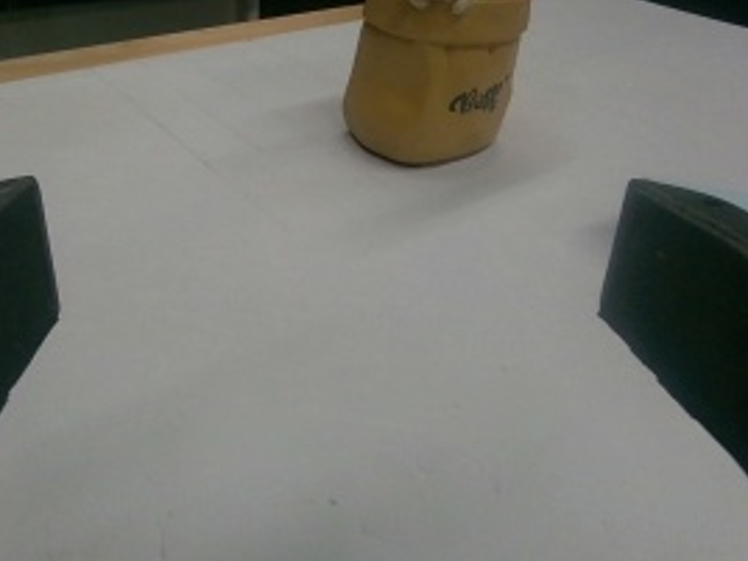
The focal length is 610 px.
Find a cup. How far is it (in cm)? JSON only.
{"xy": [436, 68], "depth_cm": 26.7}
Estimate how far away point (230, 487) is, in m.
0.152
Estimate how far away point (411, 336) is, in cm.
20.0
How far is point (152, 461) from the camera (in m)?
0.157
